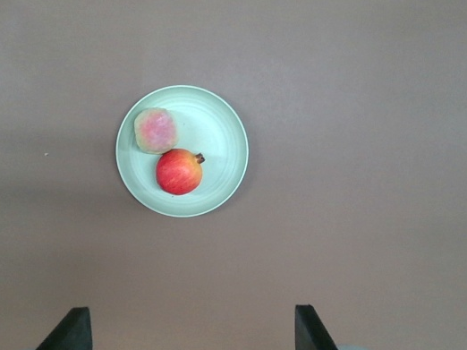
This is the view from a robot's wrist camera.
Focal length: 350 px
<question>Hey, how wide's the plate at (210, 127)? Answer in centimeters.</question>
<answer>23.0 centimeters</answer>
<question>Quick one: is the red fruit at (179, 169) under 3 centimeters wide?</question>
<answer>no</answer>
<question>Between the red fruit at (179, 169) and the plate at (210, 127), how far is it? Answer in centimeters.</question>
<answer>10.8 centimeters</answer>
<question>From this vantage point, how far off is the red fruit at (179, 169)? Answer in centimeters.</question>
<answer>56.2 centimeters</answer>
